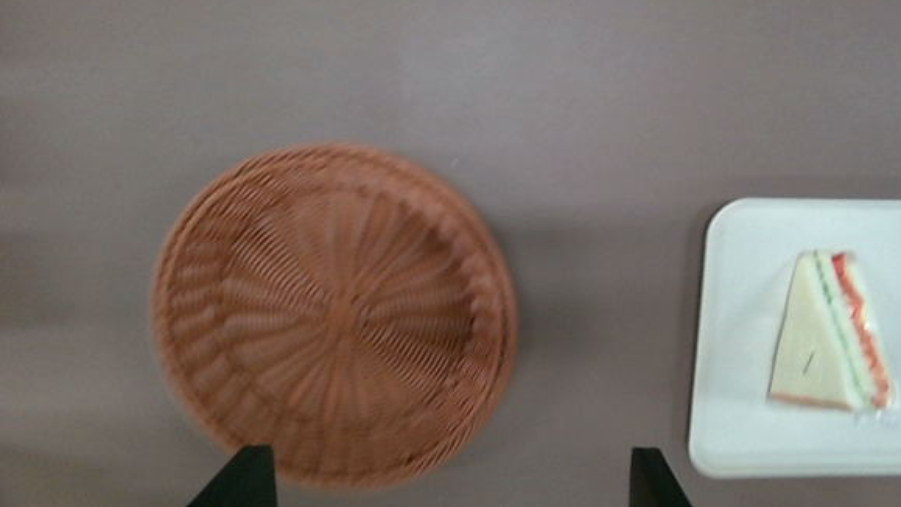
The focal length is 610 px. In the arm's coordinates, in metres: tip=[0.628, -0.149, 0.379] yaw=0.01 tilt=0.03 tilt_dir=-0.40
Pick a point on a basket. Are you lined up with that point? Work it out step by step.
Basket: at (333, 297)
Spot straight below the gripper: (473, 256)
Offset right in the picture ≈ -0.123 m
Offset up in the picture ≈ -0.040 m
Picture right, in the arm's axes = (cos(yaw), sin(yaw)) = (cos(0.01), sin(0.01)) = (1.000, 0.010)
Picture up, in the arm's axes = (-sin(yaw), cos(yaw)) = (-0.010, 1.000)
Move = offset right × picture right + offset up × picture up = -0.123 × (1.000, 0.010) + (-0.040) × (-0.010, 1.000) = (-0.123, -0.041) m
New position = tip + move = (0.628, -0.149) + (-0.123, -0.041) = (0.505, -0.190) m
Length of the move = √((-0.123)² + (-0.041)²) = 0.130 m
Lined up (within 0.02 m)? 0.130 ≥ 0.02, so no
